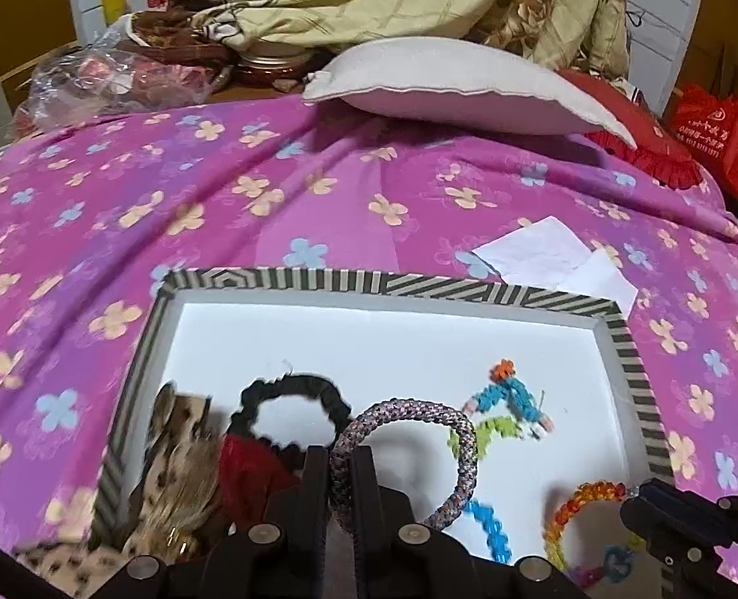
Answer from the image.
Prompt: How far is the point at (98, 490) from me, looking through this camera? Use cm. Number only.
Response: 14.3

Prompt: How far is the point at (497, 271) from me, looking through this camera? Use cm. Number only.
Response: 31.9

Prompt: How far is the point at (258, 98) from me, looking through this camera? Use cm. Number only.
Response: 64.3

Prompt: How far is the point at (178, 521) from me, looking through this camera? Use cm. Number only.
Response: 14.3

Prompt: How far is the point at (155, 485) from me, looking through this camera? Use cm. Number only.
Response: 14.2

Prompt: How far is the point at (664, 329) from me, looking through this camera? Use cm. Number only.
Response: 30.5

